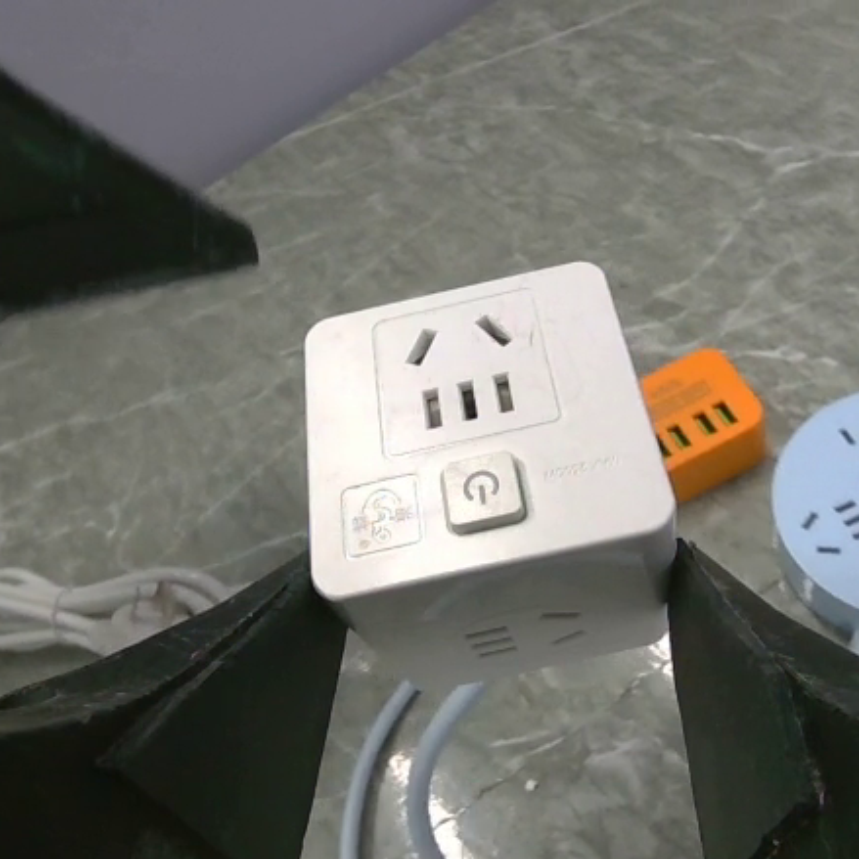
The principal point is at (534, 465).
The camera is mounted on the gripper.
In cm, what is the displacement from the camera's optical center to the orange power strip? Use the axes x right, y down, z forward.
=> (7.4, -2.1, 32.7)
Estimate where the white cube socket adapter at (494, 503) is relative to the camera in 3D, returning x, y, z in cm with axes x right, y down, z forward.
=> (-0.6, 0.6, 12.1)
